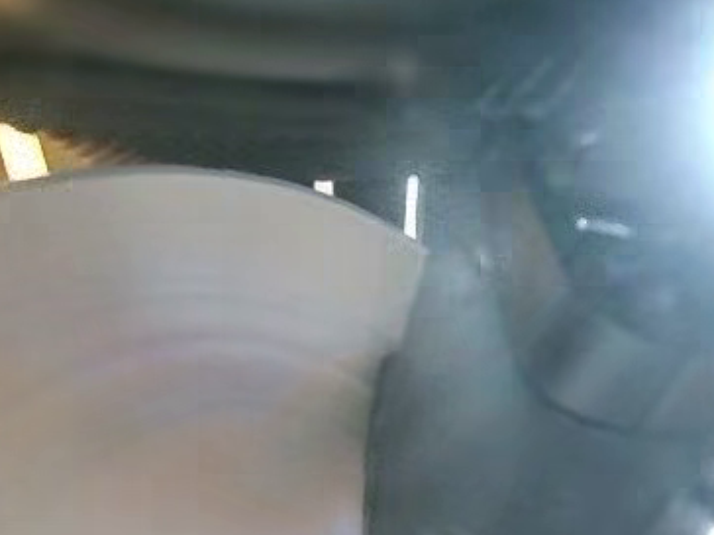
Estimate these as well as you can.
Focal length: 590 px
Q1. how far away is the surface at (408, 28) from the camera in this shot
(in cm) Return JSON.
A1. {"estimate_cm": 6.0}

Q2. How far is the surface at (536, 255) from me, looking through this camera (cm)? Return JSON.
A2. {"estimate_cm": 4.7}

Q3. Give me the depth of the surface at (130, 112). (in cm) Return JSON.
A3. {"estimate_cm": 6.6}

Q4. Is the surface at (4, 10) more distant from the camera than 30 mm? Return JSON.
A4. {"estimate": true}

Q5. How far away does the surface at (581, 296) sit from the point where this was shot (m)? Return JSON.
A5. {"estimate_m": 0.044}

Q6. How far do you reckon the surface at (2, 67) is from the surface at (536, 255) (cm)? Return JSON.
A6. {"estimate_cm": 5.7}

